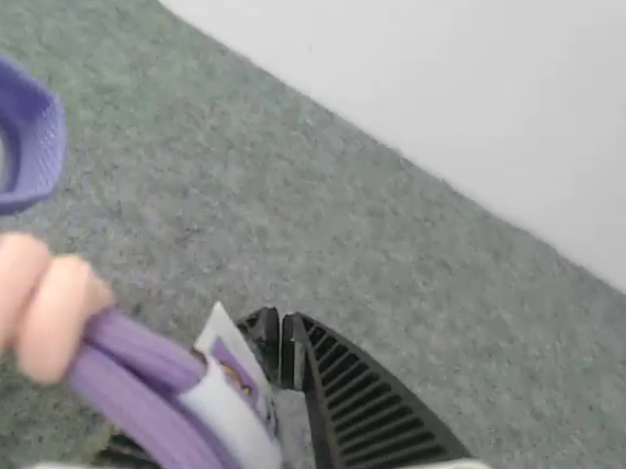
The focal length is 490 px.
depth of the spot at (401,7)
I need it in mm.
374 millimeters.
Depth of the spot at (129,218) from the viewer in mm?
303 millimeters.
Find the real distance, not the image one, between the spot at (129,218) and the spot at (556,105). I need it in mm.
314 millimeters.
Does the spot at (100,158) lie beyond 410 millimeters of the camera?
No.
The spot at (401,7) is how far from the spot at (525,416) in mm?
303 millimeters.
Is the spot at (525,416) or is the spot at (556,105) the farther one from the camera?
The spot at (556,105).
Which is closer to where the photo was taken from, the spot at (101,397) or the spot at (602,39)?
The spot at (101,397).
